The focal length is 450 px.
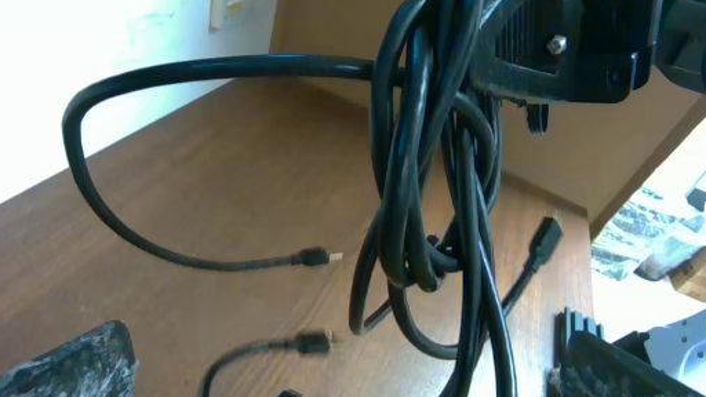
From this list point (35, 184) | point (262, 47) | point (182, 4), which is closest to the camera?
point (35, 184)

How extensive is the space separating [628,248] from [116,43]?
228.6 centimetres

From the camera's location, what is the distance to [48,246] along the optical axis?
0.544 m

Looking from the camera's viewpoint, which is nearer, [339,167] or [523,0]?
[523,0]

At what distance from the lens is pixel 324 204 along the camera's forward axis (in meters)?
0.738

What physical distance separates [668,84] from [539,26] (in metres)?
0.795

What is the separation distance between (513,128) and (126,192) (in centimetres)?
73.6

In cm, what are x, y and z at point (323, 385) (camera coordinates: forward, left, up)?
(50.6, 3.3, -21.0)

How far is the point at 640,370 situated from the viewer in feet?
0.245

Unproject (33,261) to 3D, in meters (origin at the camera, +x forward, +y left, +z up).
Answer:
(0.524, 0.374, -0.073)

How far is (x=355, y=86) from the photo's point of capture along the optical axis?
102.4 centimetres

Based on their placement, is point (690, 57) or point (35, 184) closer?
point (690, 57)

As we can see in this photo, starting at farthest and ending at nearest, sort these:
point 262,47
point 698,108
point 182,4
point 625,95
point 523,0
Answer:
1. point 262,47
2. point 698,108
3. point 182,4
4. point 625,95
5. point 523,0

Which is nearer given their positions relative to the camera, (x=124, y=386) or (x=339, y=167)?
(x=124, y=386)

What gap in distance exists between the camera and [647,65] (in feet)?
0.575

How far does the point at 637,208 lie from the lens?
2.012m

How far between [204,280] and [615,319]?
204.1cm

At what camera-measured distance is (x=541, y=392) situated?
1.892 feet

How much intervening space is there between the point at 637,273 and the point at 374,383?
2.311 metres

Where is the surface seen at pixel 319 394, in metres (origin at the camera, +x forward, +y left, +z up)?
(0.495, 0.037, -0.216)

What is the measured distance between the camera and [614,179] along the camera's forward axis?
0.903 meters

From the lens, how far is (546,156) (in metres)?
0.934

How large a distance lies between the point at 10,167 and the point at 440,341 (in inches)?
23.37
